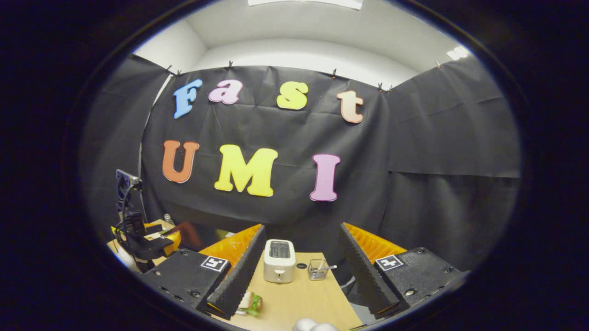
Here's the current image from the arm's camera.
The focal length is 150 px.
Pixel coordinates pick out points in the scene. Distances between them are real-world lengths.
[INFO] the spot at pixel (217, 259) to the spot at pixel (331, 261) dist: 102 cm
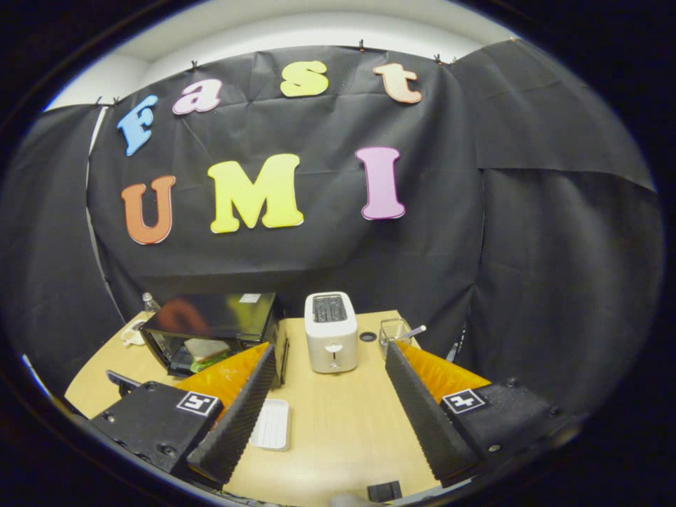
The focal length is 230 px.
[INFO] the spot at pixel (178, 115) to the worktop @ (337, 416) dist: 129 cm
